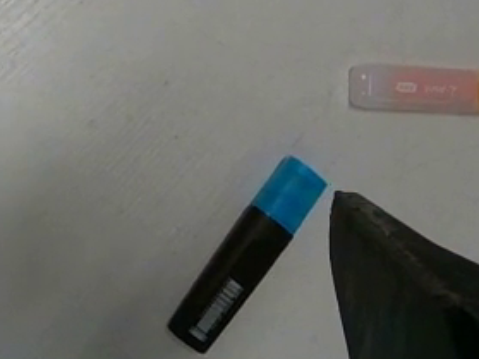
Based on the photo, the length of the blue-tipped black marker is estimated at 4 inches.
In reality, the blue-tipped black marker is 1 inch wide.
